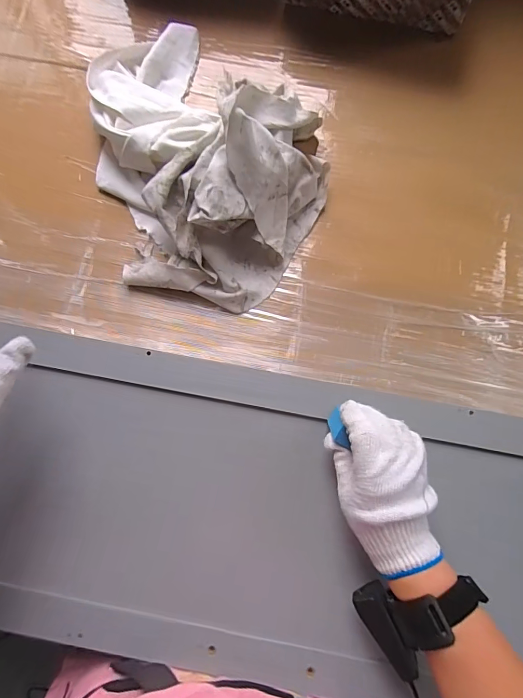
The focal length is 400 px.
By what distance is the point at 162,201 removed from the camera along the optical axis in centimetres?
43.0

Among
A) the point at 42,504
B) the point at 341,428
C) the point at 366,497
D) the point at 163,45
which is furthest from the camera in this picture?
the point at 163,45

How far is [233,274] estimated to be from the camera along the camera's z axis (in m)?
0.46

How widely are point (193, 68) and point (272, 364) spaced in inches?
16.01

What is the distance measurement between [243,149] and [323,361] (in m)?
0.23

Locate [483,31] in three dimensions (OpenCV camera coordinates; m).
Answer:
(0.295, -0.421, 0.533)

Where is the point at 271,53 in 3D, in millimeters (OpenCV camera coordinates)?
(13, -395, 537)

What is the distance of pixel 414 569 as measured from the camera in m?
0.33

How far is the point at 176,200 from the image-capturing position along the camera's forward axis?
0.44m

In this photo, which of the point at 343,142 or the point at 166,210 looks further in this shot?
the point at 343,142

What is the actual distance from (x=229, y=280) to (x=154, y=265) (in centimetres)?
8.7

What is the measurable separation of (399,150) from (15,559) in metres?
0.65

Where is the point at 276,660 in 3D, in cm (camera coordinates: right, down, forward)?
(1.4, 29.8, 38.5)

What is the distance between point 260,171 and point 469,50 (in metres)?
0.37

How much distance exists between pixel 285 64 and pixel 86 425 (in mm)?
527

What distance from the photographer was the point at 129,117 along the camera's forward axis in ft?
1.52

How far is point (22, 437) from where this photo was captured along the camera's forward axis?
42.4 cm

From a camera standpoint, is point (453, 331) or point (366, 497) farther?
point (453, 331)

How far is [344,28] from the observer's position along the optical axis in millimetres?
545

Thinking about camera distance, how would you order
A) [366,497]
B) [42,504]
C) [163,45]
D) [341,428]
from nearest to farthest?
[366,497] → [341,428] → [42,504] → [163,45]

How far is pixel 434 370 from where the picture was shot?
17.64 inches

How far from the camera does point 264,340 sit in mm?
459
